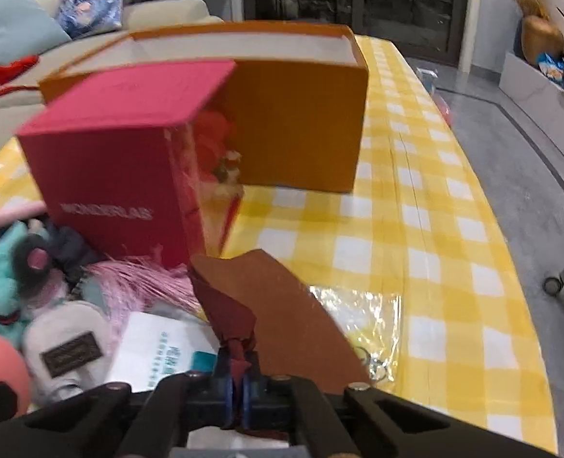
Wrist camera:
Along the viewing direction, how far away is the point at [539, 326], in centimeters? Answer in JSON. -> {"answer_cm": 68.3}
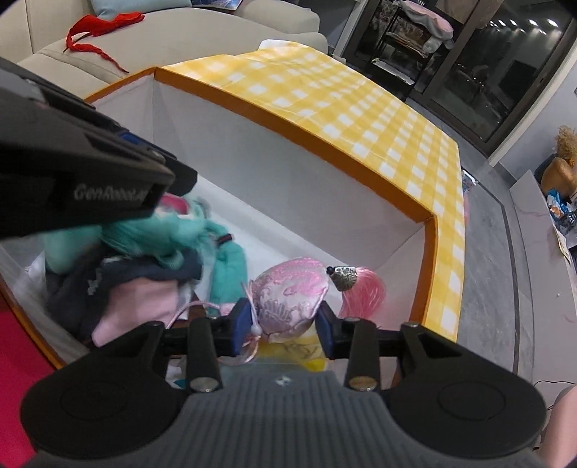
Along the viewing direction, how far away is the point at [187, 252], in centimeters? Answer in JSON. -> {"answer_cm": 18.6}
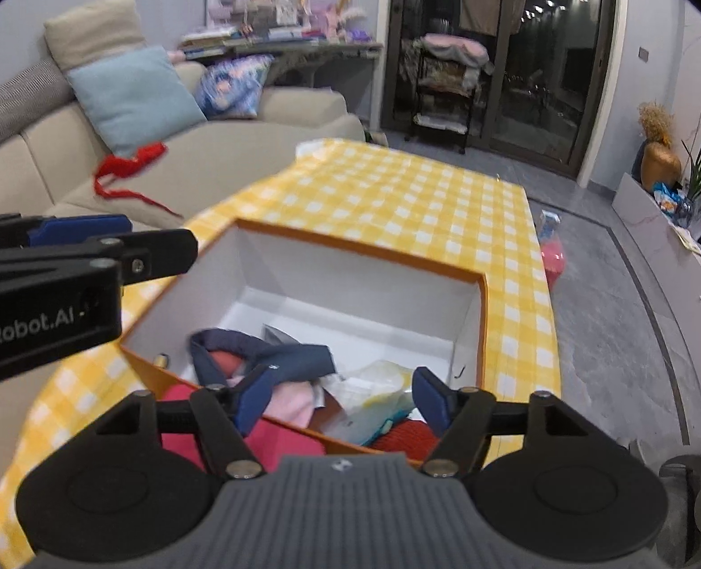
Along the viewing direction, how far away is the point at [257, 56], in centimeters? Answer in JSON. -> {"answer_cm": 114.5}
